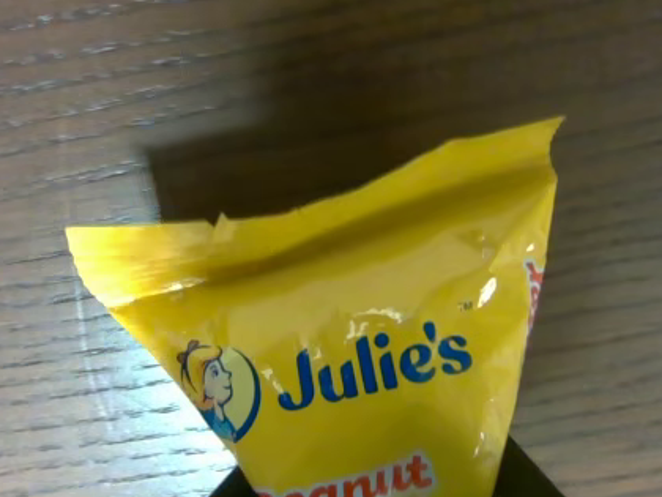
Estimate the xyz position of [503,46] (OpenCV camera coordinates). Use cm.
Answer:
(2.5, -2.9, 7.3)

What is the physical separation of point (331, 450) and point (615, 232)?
0.185 feet

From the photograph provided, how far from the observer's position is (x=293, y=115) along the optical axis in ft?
0.256

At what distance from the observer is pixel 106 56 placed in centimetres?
7.7

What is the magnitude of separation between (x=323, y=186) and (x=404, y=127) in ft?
0.051

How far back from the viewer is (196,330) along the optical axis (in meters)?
0.066

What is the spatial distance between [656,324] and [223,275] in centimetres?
7.3

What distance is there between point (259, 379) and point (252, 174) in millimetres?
33

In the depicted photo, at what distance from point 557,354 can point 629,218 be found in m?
0.026

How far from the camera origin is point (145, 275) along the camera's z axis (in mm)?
72

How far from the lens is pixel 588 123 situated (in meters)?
0.075

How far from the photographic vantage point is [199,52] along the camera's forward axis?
0.076 meters

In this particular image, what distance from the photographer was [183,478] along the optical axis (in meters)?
0.101

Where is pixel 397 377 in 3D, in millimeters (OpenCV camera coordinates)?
(8, 16, 63)

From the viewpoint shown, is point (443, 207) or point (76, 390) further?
point (76, 390)

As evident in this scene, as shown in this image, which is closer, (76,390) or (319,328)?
(319,328)

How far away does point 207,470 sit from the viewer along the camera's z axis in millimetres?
100

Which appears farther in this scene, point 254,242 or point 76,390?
point 76,390

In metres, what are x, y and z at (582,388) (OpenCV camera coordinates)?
(0.046, 0.026, 0.089)

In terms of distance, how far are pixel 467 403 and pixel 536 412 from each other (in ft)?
0.123

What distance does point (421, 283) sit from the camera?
0.210ft
